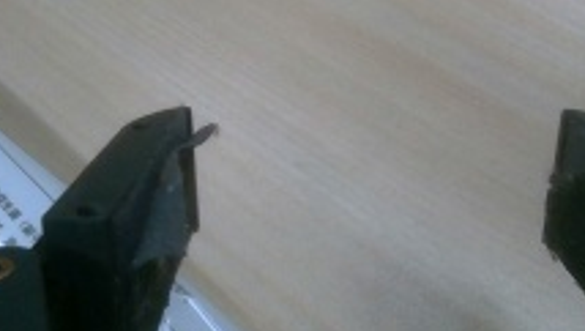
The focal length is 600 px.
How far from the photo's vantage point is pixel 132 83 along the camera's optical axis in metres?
0.180

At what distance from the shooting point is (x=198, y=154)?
16.7cm

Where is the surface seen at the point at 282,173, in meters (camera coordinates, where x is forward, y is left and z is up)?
(0.162, 0.002, -0.002)

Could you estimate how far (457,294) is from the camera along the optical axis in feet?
0.470

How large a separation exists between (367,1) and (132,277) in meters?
0.138

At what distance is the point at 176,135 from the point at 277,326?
0.229ft

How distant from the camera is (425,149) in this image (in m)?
0.161

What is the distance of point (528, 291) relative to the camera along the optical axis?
14.2 cm

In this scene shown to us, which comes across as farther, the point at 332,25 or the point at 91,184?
the point at 332,25

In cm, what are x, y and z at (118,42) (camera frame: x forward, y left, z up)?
(18.8, 5.5, 3.9)

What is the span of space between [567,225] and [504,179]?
64mm

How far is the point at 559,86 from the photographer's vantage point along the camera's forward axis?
0.165 m

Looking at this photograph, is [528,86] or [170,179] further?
[528,86]

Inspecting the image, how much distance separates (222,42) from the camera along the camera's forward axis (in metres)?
0.184

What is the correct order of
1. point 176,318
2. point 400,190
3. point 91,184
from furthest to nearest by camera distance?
point 400,190
point 176,318
point 91,184

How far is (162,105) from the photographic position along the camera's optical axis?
17.5cm

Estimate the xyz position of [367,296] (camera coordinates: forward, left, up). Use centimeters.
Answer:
(14.5, -1.8, -3.1)

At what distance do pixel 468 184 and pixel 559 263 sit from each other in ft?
0.094

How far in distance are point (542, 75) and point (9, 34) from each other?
16.7cm

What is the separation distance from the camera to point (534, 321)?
0.455 ft

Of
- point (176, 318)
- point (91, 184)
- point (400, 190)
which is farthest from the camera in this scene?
point (400, 190)

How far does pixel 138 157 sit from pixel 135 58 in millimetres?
111

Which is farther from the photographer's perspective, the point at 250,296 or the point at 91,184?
the point at 250,296
